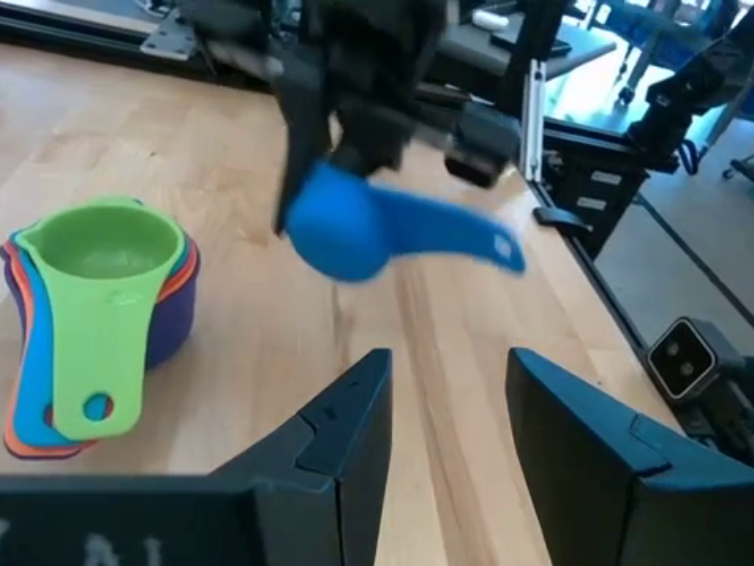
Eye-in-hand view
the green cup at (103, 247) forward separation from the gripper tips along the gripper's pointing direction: 162 mm
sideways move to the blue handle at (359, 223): left by 31 mm
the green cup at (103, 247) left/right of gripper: left
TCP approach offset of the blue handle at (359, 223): 147 mm
